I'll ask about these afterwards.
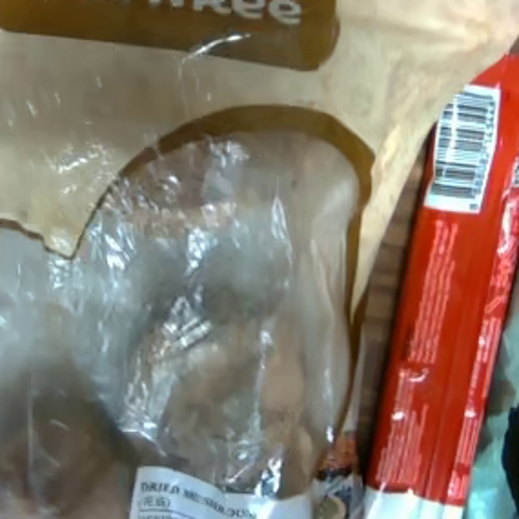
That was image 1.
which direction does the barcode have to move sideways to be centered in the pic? left
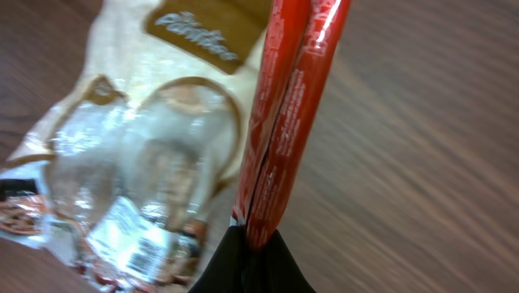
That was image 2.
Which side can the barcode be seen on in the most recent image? left
